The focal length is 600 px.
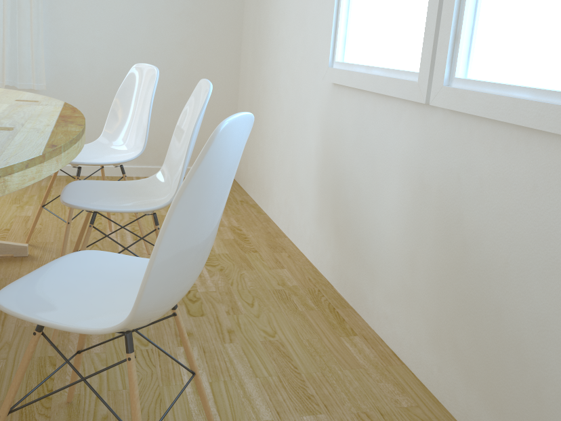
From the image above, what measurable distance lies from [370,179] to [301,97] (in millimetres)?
956

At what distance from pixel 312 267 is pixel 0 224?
5.47 ft

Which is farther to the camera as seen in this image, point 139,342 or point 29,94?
point 29,94

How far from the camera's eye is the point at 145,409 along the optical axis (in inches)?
68.7

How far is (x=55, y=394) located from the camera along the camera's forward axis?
1.78 metres

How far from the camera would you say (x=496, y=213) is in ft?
5.30

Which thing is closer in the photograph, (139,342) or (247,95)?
(139,342)

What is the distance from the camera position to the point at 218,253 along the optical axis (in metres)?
3.03

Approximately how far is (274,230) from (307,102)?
81 centimetres

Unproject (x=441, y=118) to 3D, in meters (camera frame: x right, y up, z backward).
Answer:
(0.51, 0.29, -1.87)

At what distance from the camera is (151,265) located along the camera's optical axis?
112 cm

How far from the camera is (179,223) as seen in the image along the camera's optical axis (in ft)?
3.73

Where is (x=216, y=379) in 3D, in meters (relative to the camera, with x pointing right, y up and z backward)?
(-0.20, -0.53, -1.92)

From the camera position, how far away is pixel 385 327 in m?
2.24

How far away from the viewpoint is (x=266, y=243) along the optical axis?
3.24 m

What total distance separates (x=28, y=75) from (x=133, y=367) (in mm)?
3305

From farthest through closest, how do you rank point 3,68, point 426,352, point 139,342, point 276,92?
point 3,68, point 276,92, point 139,342, point 426,352

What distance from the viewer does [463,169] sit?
1.76m

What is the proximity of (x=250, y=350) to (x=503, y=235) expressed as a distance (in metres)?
0.97

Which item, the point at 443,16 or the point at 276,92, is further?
the point at 276,92

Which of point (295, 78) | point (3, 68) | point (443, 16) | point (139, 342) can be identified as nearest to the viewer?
point (443, 16)

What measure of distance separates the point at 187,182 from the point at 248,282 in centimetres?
164

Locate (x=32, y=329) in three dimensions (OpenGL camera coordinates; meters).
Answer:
(-0.87, -0.42, -2.13)
